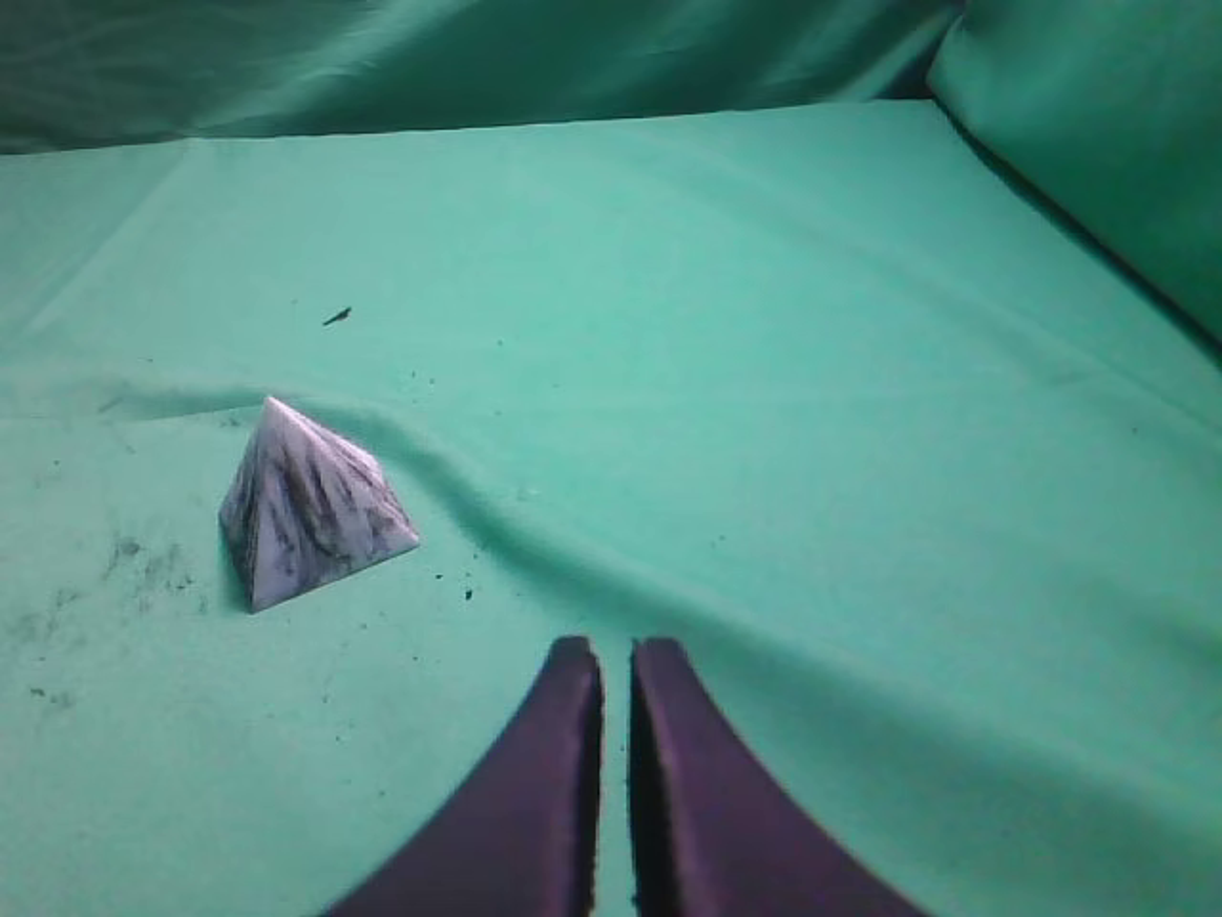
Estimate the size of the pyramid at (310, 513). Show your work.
Real size ≈ 6.4 cm
Opposite edges: (265, 401), (337, 578)
Apparent size = √((337 - 265)² + (578 - 401)²) = 191 px
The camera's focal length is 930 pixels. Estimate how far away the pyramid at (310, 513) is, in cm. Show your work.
Depth = focal length · real size / apparent size = 930 · 6.4 / 191 = 31.2 cm
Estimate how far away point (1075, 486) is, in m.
0.340
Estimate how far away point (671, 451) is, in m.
0.363
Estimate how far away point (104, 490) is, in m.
0.359
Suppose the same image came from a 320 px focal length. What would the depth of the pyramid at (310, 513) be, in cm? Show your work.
Depth = focal length · real size / apparent size = 320 · 6.4 / 191 = 10.7 cm
